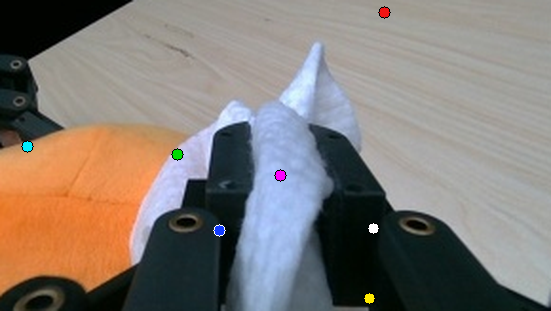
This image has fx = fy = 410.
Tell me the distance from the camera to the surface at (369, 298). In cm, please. 7.8 centimeters
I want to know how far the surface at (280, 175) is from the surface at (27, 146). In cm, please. 10.0 centimeters
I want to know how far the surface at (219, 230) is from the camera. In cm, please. 6.8 centimeters
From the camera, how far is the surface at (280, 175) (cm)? 8.0 centimeters
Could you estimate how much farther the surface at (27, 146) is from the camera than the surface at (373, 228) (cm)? 5.7 centimeters
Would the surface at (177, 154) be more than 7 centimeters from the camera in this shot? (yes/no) yes
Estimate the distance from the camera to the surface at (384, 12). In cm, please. 35.7 centimeters
